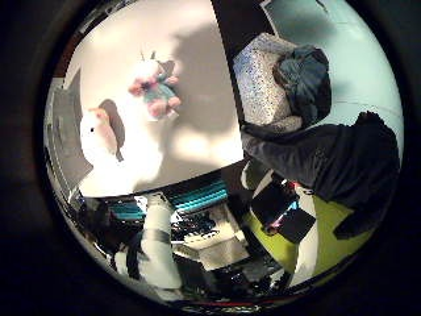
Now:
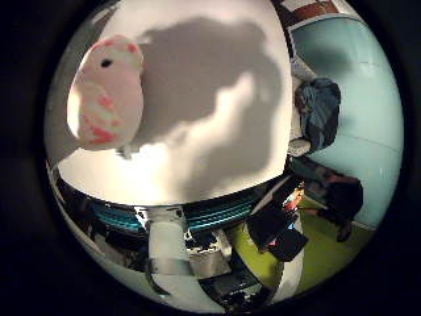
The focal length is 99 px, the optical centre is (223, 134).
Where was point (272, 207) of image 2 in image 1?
[272, 187]
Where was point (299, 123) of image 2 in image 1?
[286, 99]
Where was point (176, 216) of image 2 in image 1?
[161, 200]
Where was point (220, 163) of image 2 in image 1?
[169, 158]
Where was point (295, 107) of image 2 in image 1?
[276, 84]
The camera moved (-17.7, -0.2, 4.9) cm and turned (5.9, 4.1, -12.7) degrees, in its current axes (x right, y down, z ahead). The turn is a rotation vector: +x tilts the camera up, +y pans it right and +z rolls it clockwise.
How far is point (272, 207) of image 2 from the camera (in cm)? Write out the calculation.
In image 1: (272, 187)
Lens distortion: too large to triangulate
Depth by eye ~ 71.0 cm
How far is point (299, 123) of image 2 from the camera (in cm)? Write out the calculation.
In image 1: (286, 99)
Lens distortion: too large to triangulate
Depth by eye ~ 84.9 cm
